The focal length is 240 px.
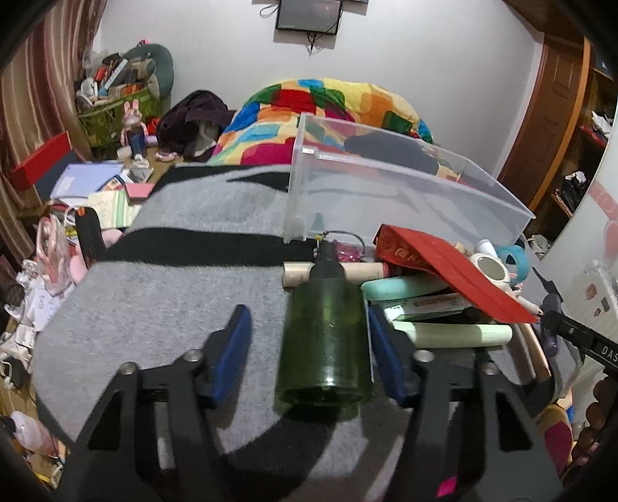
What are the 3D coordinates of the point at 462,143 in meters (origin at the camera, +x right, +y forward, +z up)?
(1.411, 1.706, 0.978)

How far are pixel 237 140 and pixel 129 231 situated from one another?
1.776ft

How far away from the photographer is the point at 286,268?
5.75 inches

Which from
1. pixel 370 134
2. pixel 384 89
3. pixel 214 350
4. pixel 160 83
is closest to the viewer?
pixel 214 350

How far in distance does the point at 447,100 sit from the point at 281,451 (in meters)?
2.199

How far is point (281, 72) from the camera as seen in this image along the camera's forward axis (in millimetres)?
1322

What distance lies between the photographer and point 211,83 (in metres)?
1.303

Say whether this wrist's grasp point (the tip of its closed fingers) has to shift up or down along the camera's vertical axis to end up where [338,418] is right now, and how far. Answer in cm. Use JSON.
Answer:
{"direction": "down", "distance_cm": 4.6}

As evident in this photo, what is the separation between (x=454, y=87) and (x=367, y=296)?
211.7 centimetres

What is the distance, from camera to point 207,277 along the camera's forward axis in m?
0.145

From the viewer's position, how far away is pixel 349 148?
28.4 cm

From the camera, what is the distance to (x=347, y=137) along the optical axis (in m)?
0.274

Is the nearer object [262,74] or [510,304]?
[510,304]

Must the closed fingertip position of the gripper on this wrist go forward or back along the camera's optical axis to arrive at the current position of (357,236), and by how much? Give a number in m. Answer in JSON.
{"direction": "forward", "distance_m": 0.058}

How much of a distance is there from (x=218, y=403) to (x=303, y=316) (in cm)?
4.9

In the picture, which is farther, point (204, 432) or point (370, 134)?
point (370, 134)

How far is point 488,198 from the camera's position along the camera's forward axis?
157 mm

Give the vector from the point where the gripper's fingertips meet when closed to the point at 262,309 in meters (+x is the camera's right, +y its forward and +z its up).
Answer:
(-0.028, 0.005, -0.001)

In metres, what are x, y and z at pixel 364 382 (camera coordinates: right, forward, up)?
(0.020, 0.075, -0.049)

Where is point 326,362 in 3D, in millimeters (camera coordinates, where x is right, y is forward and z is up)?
(6, 78, -40)

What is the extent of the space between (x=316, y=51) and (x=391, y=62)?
0.543 metres

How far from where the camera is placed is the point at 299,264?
0.489 feet

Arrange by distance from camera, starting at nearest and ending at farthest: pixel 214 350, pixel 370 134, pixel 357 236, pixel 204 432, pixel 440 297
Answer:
pixel 204 432
pixel 214 350
pixel 440 297
pixel 357 236
pixel 370 134

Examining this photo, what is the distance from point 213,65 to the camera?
120.2 centimetres

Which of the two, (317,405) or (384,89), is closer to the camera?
(317,405)

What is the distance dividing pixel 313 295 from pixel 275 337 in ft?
0.135

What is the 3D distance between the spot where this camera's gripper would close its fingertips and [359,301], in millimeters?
37
